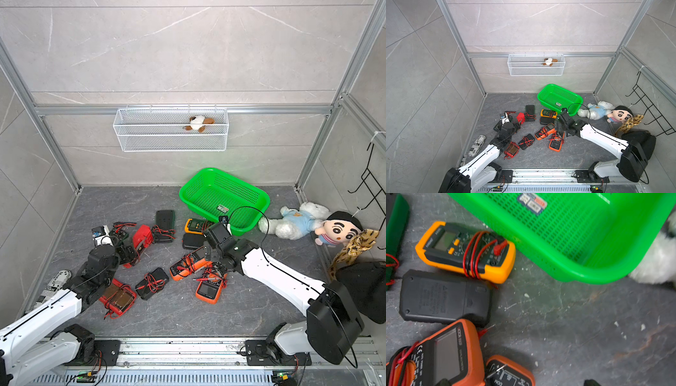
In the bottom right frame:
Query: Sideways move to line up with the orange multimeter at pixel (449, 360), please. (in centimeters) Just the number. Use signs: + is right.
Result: -7.9
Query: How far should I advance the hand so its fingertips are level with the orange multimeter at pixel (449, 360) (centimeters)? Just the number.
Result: 4.9
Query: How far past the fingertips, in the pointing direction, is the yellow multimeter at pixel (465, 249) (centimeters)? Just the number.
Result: 14.7
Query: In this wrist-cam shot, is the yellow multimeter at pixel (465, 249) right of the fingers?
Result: No
